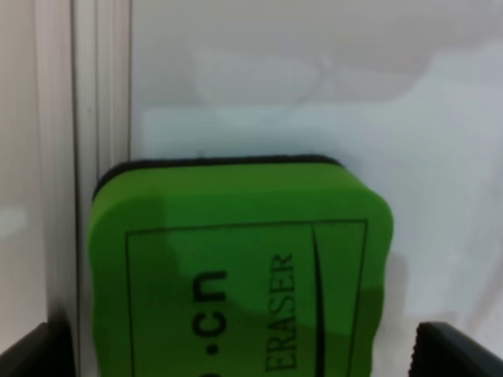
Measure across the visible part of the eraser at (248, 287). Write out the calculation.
True size ~ 5.3 cm
Edges: (93, 287), (383, 287)
Size in the image = 383 - 93 = 290 px
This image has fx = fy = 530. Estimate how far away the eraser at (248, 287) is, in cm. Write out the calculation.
Depth = focal length * true size / size in the image = 530 * 5.3 / 290 = 9.7 cm
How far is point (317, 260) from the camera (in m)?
0.10
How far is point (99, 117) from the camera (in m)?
0.10
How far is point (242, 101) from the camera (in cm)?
10.5
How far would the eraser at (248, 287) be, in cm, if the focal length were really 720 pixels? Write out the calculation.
Depth = focal length * true size / size in the image = 720 * 5.3 / 290 = 13.2 cm
